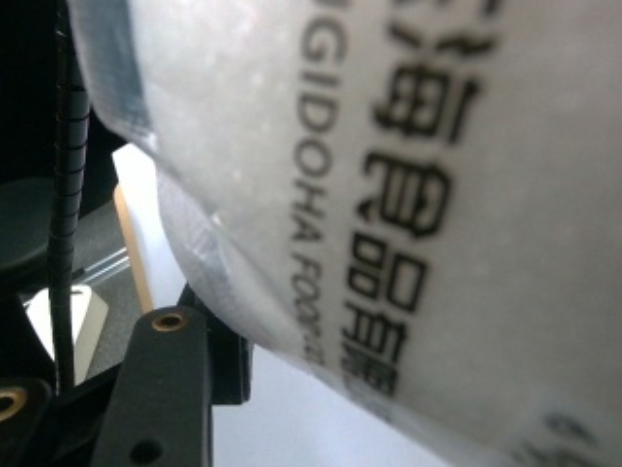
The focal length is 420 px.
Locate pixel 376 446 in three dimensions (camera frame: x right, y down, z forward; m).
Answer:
(0.027, 0.089, 0.178)

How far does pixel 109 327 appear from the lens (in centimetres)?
108.0

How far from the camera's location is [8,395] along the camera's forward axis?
0.224 ft

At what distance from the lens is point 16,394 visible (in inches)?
2.69

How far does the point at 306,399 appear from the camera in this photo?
19.7 centimetres

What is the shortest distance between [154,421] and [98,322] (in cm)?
117.2

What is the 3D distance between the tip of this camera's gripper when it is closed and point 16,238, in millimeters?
198

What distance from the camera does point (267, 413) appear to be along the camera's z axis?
198 mm

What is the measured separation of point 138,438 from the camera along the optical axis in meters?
0.06

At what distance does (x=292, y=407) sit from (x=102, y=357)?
1.01 m

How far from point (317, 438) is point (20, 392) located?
0.14 m

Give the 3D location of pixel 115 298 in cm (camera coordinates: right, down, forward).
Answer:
(-54.4, 18.1, 113.3)

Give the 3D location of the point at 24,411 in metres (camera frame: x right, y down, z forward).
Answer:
(-0.047, 0.029, 0.065)

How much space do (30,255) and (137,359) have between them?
18.3 cm

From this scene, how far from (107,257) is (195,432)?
131.7 cm

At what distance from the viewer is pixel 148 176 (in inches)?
13.06

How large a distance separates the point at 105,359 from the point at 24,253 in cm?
94.3

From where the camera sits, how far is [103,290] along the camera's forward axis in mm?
1157

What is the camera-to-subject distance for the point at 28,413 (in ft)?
0.21
